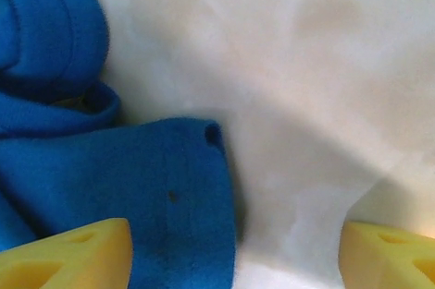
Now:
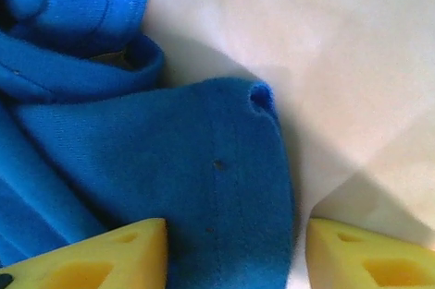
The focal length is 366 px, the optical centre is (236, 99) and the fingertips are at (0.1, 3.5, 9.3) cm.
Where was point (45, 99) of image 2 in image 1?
[8, 138]
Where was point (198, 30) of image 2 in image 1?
[151, 80]
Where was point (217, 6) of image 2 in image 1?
[168, 60]
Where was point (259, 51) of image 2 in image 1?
[209, 95]
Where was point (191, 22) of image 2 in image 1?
[144, 73]
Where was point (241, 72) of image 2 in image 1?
[194, 113]
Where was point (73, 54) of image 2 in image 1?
[37, 101]
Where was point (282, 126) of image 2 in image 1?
[230, 159]
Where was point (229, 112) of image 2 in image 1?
[183, 147]
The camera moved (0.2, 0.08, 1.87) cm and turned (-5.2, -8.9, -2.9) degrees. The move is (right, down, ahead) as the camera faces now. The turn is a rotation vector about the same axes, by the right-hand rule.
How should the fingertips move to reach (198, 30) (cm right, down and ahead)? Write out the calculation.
Match in image 1: (151, 80)
Lens distortion: small
Without the rotation = (151, 80) rotated by (5.2, 8.9, 2.9) degrees = (211, 44)
Parallax in y = 44 − 30 = 14 px
Pixels from centre = 44 − 99 = -55 px
Depth = (focal length × move down − pixels from centre × move ahead) ÷ parallax = (366 × 0.08 − (-55) × 1.87) ÷ 14 = (29.28 − (-102.85)) ÷ 14 = 132.13 ÷ 14 = 9.4 cm
Right of the camera = (x − centre x) × depth ÷ focal length = (198 − 236) × 9.4 ÷ 366 = -1.0 cm
Down from the camera = (y − centre y) × depth ÷ focal length = (30 − 99) × 9.4 ÷ 366 = -1.8 cm
Offset = (right, down, depth) − fingertips = (-1.0, -1.8, 9.4) − (0.1, 3.5, 9.3) = (-1.1, -5.3, 0.1) cm
Between the fingers? no
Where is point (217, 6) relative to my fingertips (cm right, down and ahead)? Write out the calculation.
Match in image 1: (168, 60)
Lens distortion: small
Without the rotation = (168, 60) rotated by (5.2, 8.9, 2.9) degrees = (228, 25)
Parallax in y = 25 − 6 = 19 px
Pixels from centre = 25 − 99 = -74 px
Depth = (focal length × move down − pixels from centre × move ahead) ÷ parallax = (366 × 0.08 − (-74) × 1.87) ÷ 19 = (29.28 − (-138.38)) ÷ 19 = 167.66 ÷ 19 = 8.8 cm
Right of the camera = (x − centre x) × depth ÷ focal length = (217 − 236) × 8.8 ÷ 366 = -0.5 cm
Down from the camera = (y − centre y) × depth ÷ focal length = (6 − 99) × 8.8 ÷ 366 = -2.2 cm
Offset = (right, down, depth) − fingertips = (-0.5, -2.2, 8.8) − (0.1, 3.5, 9.3) = (-0.6, -5.7, -0.5) cm
Between the fingers? no
